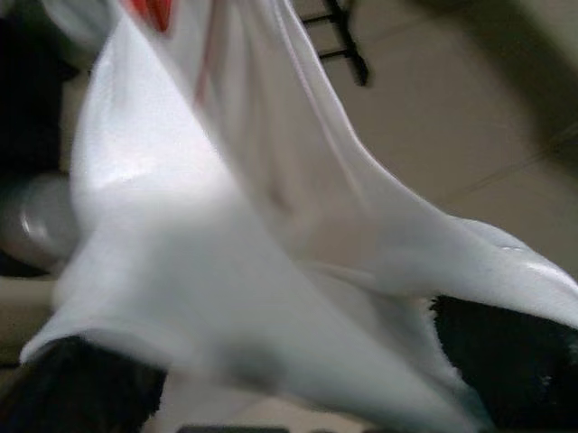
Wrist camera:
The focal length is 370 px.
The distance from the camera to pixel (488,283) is 0.072 m.
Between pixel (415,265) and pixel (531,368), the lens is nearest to pixel (531,368).
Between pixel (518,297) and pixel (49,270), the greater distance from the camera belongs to pixel (49,270).
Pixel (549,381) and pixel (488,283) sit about 0.019 m from each other.
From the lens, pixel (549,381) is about 0.062 m away.
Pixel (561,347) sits 0.062 m from the camera.
